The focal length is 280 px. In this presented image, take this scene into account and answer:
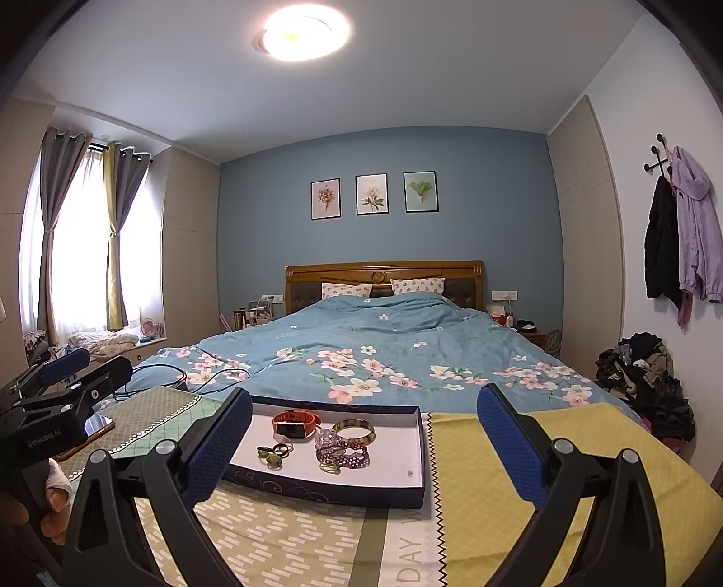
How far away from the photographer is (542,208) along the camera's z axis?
2101mm

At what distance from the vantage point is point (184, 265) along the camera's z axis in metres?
2.347

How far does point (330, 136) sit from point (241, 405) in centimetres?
299.2

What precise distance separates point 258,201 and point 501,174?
248.1 centimetres

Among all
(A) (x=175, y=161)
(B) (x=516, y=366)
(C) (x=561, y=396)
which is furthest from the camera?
(A) (x=175, y=161)

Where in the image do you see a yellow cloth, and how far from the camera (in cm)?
(482, 482), 25.0 cm

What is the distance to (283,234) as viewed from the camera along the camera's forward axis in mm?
2648

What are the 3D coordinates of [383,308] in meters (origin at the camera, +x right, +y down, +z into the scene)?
(0.154, -0.034, 2.069)

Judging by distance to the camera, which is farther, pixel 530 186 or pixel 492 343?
pixel 530 186

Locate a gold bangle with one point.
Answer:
[354, 431]

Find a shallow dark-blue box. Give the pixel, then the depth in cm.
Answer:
[326, 492], 23.4 cm

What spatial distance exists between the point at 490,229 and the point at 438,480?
243.9 centimetres

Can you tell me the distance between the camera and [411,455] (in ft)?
1.059

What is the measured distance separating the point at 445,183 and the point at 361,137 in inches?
37.77

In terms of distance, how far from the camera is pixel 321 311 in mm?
2099

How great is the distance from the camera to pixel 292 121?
2.074 m

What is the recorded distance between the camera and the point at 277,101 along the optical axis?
1.707 metres

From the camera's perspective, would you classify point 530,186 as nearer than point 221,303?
Yes

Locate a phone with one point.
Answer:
[97,427]

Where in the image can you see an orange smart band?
(295, 422)

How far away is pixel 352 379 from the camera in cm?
74.4

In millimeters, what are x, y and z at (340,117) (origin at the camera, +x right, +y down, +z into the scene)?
(-209, -1799, 2095)
